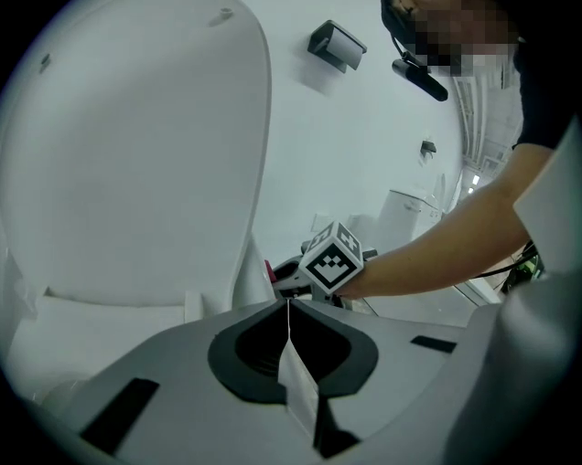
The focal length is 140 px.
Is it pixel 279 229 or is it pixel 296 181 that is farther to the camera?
pixel 279 229

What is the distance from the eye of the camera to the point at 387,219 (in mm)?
546

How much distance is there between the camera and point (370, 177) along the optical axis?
2.083 feet

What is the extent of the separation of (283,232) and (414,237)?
0.557m

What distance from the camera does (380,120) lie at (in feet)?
1.587

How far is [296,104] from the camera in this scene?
339 millimetres

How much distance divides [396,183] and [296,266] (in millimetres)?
941

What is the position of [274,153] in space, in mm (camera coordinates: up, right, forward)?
(251, -52, 399)

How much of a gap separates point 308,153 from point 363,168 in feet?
1.047

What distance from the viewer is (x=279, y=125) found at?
359 mm

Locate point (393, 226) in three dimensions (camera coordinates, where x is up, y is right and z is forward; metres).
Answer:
(0.028, 0.440, 0.522)

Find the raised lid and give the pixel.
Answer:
[136, 153]

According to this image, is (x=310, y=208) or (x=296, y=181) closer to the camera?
(x=296, y=181)

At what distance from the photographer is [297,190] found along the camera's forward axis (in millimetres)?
509

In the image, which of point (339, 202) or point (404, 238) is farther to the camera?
point (339, 202)

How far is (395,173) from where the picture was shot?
0.717 m

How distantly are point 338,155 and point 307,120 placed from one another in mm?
191

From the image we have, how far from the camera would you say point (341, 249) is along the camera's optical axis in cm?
14.7
